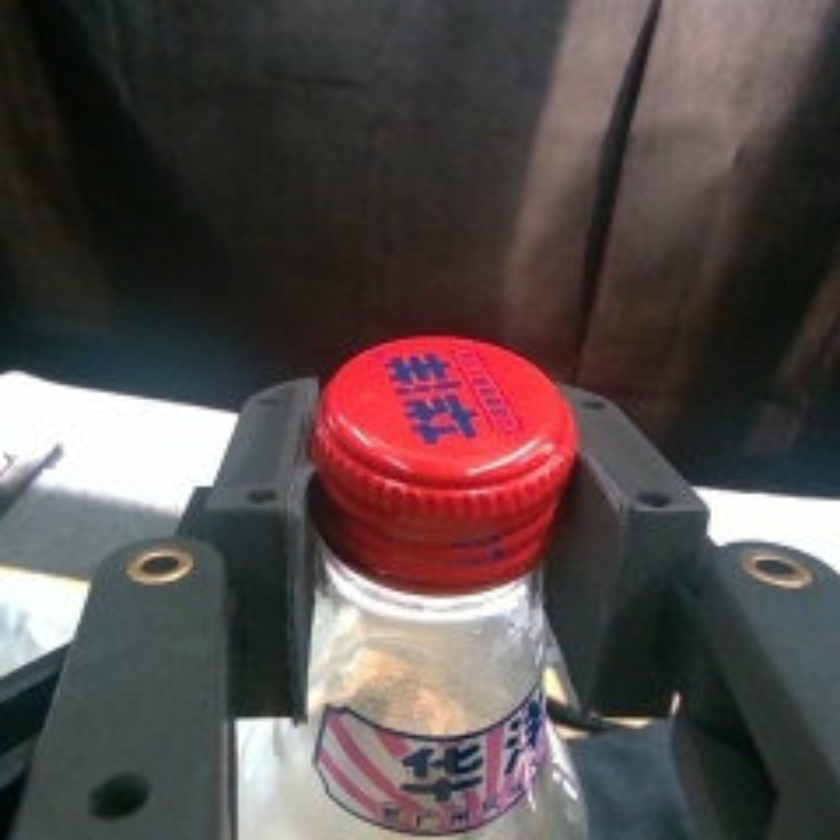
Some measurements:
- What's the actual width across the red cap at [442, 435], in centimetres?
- 2.9 cm
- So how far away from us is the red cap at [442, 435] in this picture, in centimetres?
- 8.7 cm or so.
